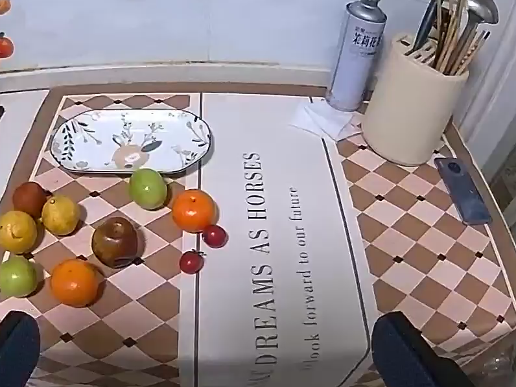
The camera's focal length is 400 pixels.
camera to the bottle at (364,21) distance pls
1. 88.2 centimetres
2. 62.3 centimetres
2
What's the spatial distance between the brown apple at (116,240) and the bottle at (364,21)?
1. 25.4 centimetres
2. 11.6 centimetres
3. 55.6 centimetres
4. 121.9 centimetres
3
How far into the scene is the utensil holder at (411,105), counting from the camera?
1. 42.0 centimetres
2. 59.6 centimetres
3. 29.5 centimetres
2
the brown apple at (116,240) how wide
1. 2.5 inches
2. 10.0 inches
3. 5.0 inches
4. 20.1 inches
1
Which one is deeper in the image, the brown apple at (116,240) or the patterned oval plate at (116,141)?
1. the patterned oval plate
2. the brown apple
1
